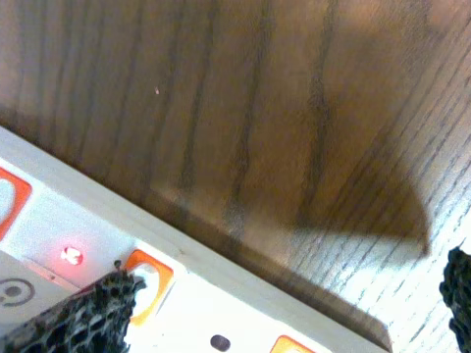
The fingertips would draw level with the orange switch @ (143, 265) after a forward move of 7 mm.
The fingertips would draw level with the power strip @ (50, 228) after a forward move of 12 mm.
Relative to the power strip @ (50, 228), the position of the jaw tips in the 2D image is lower.
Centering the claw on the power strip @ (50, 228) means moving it 70 mm left and 14 mm up.
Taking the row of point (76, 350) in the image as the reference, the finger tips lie above it.
